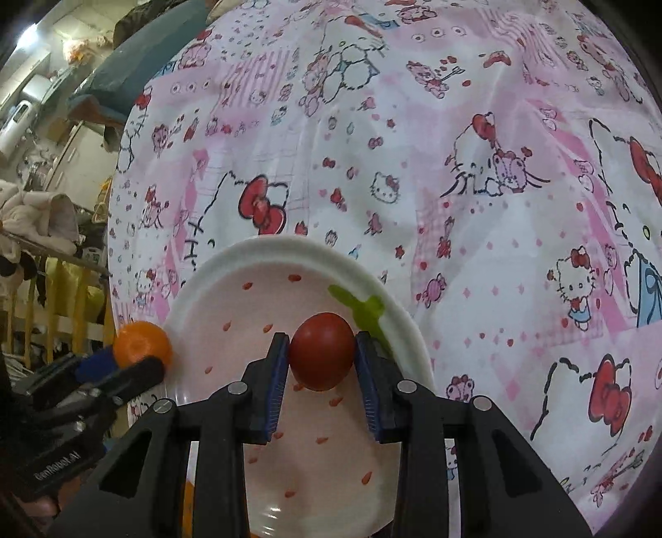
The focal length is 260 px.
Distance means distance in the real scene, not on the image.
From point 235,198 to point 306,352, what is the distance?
142mm

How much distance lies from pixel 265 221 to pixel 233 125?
4.95 inches

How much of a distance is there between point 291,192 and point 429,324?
12.2 cm

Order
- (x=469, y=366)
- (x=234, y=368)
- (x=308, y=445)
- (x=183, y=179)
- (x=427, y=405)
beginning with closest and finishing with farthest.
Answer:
1. (x=427, y=405)
2. (x=469, y=366)
3. (x=308, y=445)
4. (x=234, y=368)
5. (x=183, y=179)

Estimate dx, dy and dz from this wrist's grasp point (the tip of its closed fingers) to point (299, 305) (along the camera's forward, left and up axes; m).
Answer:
(0.019, 0.014, 0.019)

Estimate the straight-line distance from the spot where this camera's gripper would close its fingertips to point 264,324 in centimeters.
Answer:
5.0

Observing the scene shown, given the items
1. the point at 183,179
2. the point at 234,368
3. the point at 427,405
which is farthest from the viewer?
the point at 183,179

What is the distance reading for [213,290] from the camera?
16.8cm

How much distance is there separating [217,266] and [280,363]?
0.095 metres

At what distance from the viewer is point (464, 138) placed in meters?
0.114

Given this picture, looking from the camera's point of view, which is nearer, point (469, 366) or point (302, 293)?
point (469, 366)

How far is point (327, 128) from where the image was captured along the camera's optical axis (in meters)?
0.155

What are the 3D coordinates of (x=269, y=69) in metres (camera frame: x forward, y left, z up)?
(0.214, 0.059, 0.232)

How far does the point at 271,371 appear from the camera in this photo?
0.088 m

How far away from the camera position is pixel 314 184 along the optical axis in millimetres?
160

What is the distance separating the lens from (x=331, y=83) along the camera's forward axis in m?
0.156

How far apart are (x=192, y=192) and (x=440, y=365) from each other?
237mm

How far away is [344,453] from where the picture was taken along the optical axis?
118 millimetres

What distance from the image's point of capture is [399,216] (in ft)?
0.425

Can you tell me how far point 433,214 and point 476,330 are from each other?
0.206 feet

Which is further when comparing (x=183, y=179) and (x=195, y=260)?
(x=183, y=179)

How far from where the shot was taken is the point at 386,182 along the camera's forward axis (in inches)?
5.24

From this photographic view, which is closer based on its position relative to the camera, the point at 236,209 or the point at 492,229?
the point at 492,229

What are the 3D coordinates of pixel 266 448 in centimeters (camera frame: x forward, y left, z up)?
(13.9, 3.7, -11.5)

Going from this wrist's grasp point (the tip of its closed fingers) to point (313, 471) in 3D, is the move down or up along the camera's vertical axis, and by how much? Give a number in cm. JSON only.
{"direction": "down", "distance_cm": 8.2}

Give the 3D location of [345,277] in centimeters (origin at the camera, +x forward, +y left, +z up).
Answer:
(12.4, -1.2, -0.1)

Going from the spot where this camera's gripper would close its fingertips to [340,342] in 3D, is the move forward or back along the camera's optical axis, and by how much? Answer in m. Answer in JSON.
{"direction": "back", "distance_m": 0.020}
